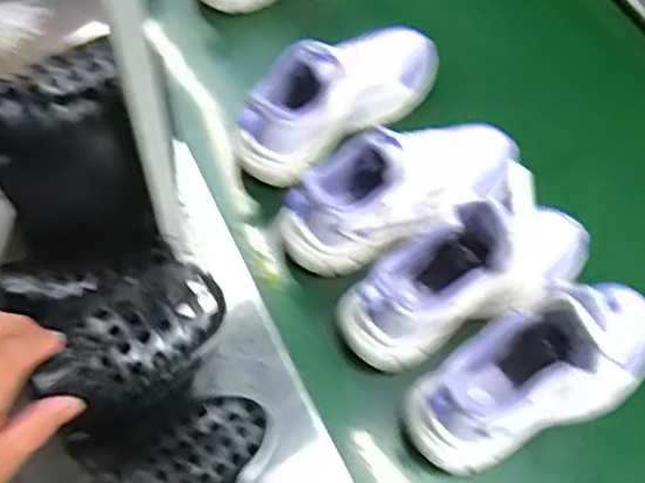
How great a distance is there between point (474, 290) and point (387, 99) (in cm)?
26.3

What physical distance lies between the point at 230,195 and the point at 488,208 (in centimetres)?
31.0

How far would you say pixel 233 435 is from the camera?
0.54m

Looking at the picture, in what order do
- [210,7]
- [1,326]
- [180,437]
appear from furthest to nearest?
[210,7], [180,437], [1,326]

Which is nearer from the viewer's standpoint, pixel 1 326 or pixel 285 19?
pixel 1 326

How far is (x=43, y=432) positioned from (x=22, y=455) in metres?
0.02

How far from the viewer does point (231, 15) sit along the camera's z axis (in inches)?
35.41

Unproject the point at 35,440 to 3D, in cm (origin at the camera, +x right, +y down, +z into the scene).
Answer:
(-16.0, 11.1, 40.3)

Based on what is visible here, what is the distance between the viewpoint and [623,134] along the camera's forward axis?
2.648ft

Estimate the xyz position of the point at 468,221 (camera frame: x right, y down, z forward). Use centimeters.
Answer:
(12.4, -1.7, 62.2)

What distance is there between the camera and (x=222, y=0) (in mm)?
867

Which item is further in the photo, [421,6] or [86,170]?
[421,6]

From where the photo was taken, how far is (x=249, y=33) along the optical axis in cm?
91.7

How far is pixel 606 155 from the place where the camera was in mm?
814

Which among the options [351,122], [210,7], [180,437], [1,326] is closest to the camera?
[1,326]

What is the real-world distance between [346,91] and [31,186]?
0.31 metres

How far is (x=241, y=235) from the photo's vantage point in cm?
81.4

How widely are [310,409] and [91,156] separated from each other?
27.8 cm

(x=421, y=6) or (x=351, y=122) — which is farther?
(x=421, y=6)

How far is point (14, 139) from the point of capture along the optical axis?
0.52m

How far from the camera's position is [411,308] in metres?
0.62

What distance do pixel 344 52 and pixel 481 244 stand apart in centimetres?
24.7

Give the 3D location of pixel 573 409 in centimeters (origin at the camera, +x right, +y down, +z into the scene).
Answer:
(21.8, 14.6, 64.2)
